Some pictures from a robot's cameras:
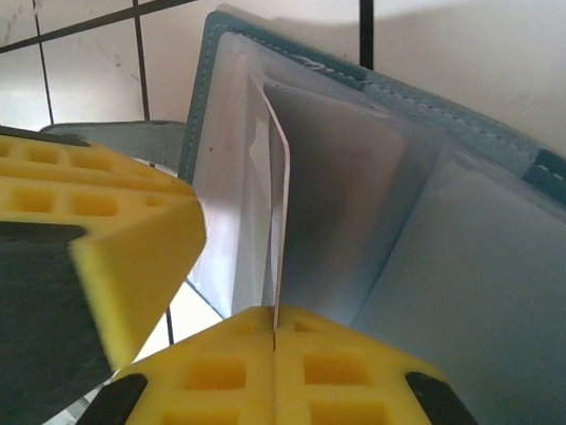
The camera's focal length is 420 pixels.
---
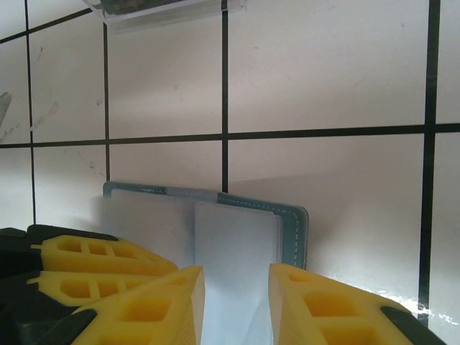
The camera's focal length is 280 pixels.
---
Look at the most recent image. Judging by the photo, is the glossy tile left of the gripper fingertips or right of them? right
